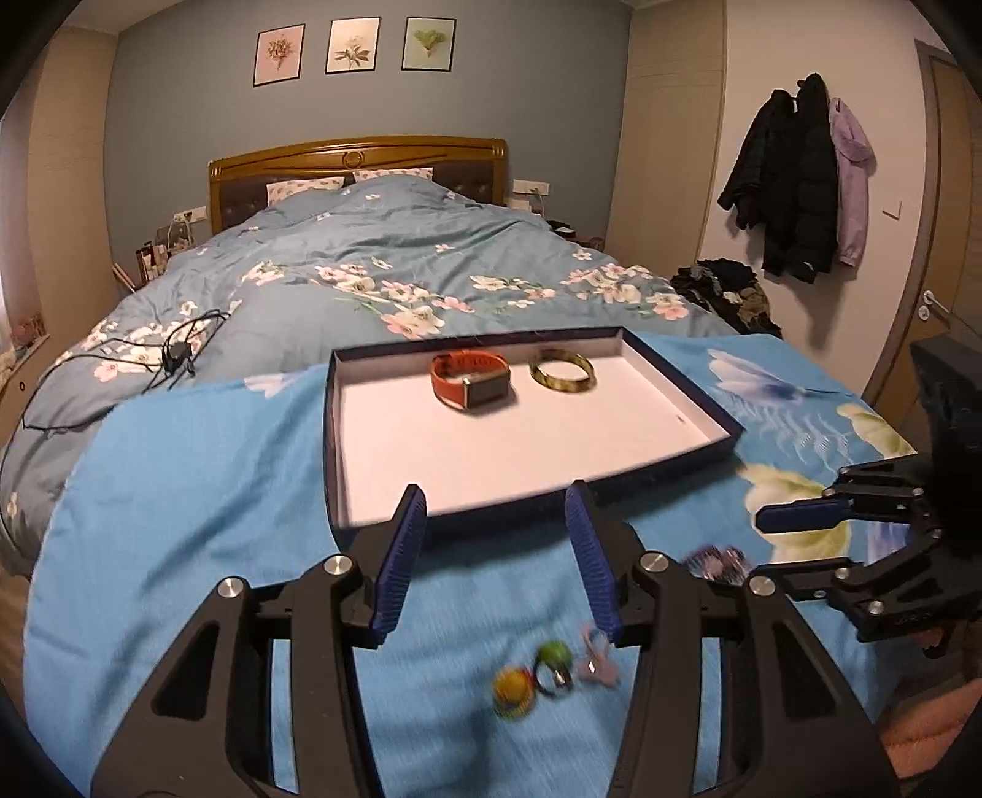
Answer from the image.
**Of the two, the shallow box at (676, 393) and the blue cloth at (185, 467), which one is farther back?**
the shallow box

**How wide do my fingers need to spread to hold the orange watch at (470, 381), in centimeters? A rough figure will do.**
6 cm

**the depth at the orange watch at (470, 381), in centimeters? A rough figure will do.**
28 cm

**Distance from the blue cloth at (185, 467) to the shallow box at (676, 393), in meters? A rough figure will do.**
0.42 m

